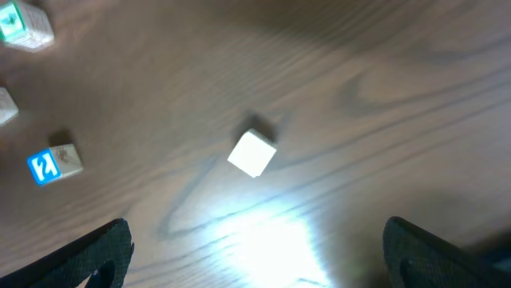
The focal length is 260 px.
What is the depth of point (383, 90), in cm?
23.8
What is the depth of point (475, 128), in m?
0.232
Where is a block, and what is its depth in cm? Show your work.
Location: (252, 153)
Edge pixels: (241, 170), (263, 136)
Size in the image = sqrt((263 - 241)^2 + (170 - 136)^2) = 40 px
Physical size ≈ 3.5 cm
Distance from the camera = focal length * physical size / size in the image = 260 * 3.5 / 40 = 22.8 cm
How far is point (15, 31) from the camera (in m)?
0.240
